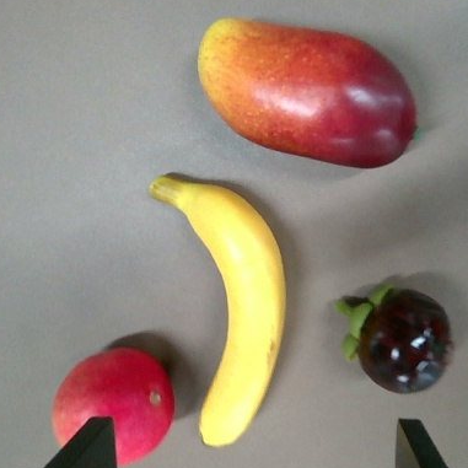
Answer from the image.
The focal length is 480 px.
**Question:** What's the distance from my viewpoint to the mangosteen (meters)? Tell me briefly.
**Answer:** The depth is 0.269 m.

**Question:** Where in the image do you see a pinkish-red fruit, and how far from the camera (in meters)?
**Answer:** (113,403), 0.293 m

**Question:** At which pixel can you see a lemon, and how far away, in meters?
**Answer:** I'd need a view that shows the lemon, and this one doesn't.

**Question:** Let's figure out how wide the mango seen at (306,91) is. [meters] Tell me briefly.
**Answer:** Something like 0.061 m.

